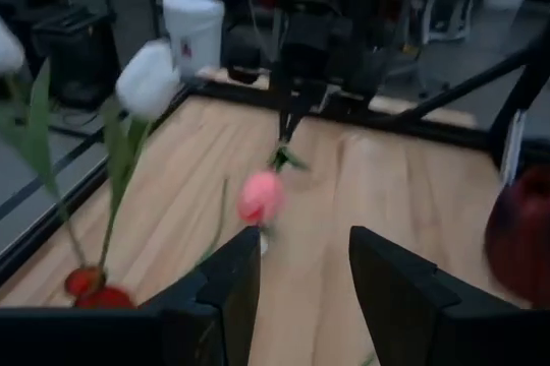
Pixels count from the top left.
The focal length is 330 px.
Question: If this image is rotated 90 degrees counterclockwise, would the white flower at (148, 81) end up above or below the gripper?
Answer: Below

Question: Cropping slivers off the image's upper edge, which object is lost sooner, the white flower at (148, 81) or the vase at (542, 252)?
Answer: The white flower

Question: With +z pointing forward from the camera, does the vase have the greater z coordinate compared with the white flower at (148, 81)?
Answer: No

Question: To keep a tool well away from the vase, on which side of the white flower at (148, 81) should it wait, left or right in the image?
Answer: Left

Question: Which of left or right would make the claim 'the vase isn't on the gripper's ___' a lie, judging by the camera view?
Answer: Right

